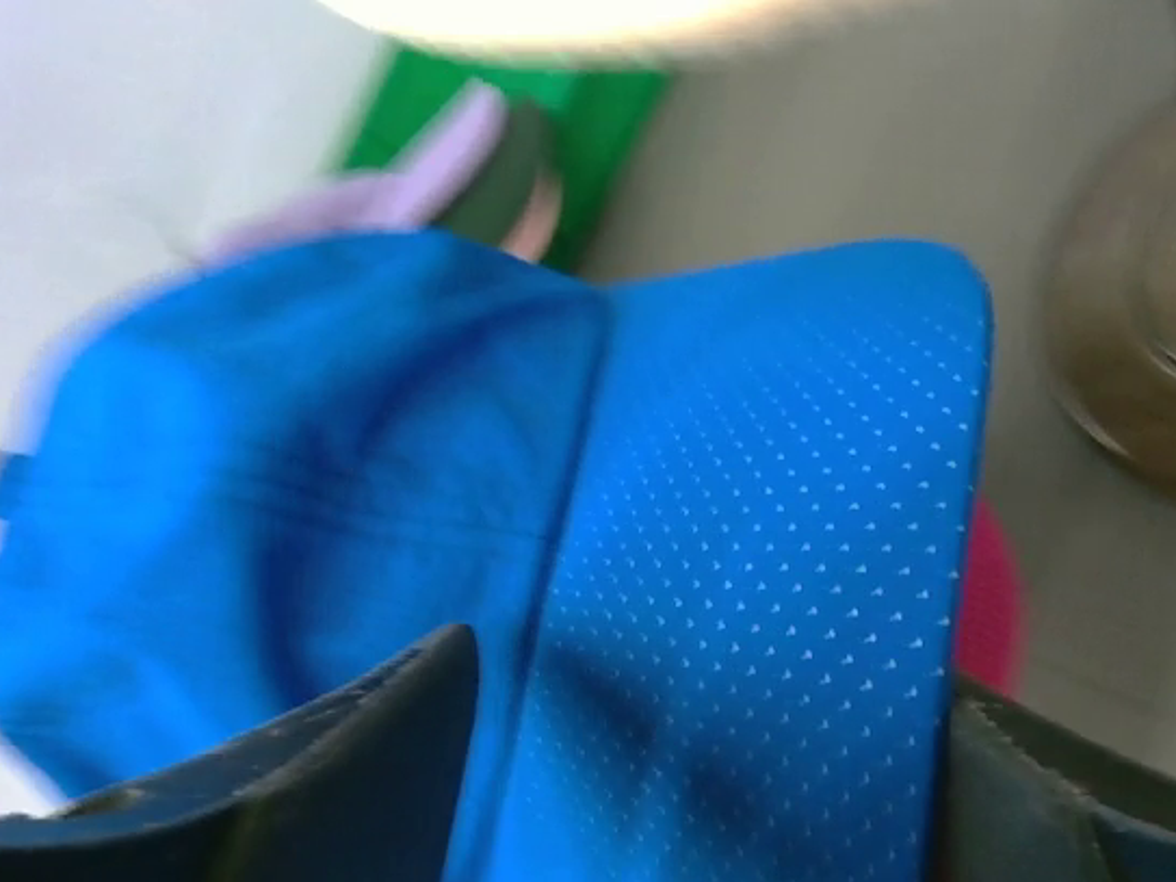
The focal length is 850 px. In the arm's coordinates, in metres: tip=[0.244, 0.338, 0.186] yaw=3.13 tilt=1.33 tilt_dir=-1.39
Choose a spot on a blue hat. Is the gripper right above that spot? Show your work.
Blue hat: at (683, 493)
Going straight down, the gripper lands at: (669, 642)
Error right in the image ≈ 0.014 m
Error up in the image ≈ 0.020 m
Image right, in the arm's axes = (cos(yaw), sin(yaw)) = (cos(3.13), sin(3.13)) = (-1.000, 0.012)
Image up, in the arm's axes = (-sin(yaw), cos(yaw)) = (-0.012, -1.000)
Move = error right * image right + error up * image up = 0.014 * (-1.000, 0.012) + 0.020 * (-0.012, -1.000) = (-0.014, -0.020) m
Goal = tip + move = (0.244, 0.338) + (-0.014, -0.020) = (0.230, 0.318) m
Distance to move = sqrt((-0.014)^2 + (-0.020)^2) = 0.024 m
Lined up (within 0.02 m)? 0.024 >= 0.02, so no
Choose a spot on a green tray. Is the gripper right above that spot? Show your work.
Green tray: at (600, 109)
Going straight down, the gripper lands at: (669, 642)
Error right in the image ≈ -0.151 m
Error up in the image ≈ 0.340 m
Image right, in the arm's axes = (cos(yaw), sin(yaw)) = (cos(3.13), sin(3.13)) = (-1.000, 0.012)
Image up, in the arm's axes = (-sin(yaw), cos(yaw)) = (-0.012, -1.000)
Move = error right * image right + error up * image up = -0.151 * (-1.000, 0.012) + 0.340 * (-0.012, -1.000) = (0.147, -0.342) m
Goal = tip + move = (0.244, 0.338) + (0.147, -0.342) = (0.391, -0.004) m
Distance to move = sqrt(0.147^2 + (-0.342)^2) = 0.372 m
Lined up (within 0.02 m)? 0.372 >= 0.02, so no
